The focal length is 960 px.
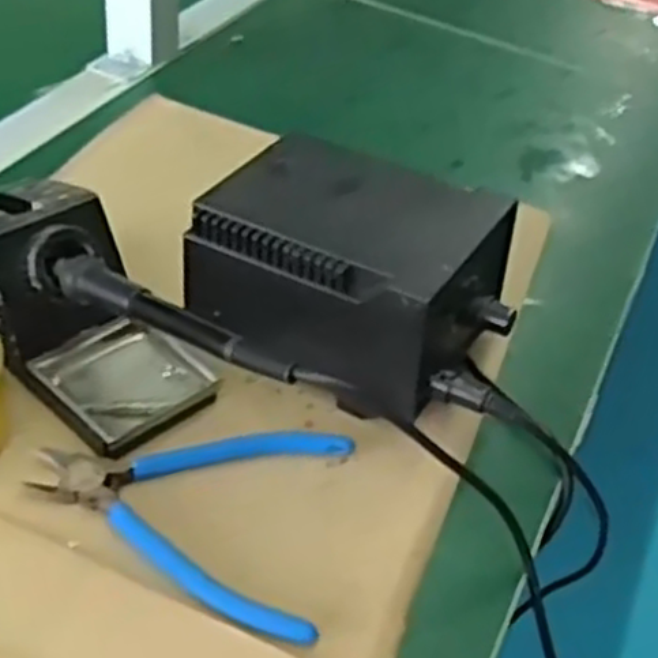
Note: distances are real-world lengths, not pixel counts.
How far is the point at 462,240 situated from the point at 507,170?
25.5 centimetres

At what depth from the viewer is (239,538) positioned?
448 millimetres

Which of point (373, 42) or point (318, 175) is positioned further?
point (373, 42)

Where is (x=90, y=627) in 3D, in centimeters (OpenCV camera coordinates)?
(-9.6, 12.0, 38.7)

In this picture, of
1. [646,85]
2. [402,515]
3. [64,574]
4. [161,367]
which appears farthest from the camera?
[646,85]

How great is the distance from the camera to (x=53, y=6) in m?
1.21

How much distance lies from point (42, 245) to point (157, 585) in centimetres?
17.2

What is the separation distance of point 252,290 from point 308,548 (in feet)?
0.46

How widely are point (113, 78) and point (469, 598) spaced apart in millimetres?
506

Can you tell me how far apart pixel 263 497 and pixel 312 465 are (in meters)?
0.03

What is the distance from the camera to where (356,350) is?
1.614 feet

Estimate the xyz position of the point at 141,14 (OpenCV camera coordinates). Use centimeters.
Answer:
(-14.2, -23.8, 74.4)

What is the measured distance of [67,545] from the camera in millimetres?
415

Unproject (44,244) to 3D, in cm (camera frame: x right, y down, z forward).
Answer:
(-13.6, -4.0, 46.7)

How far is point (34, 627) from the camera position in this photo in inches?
15.13

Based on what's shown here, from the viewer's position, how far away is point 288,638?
1.283 feet

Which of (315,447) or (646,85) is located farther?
(646,85)

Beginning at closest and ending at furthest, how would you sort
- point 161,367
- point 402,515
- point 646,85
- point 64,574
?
1. point 64,574
2. point 402,515
3. point 161,367
4. point 646,85

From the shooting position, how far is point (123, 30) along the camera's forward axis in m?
0.76

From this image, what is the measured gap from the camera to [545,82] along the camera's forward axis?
84.5 centimetres

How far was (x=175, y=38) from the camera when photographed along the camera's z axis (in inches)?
30.44

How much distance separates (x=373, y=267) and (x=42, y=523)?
7.41 inches

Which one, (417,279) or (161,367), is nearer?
(417,279)
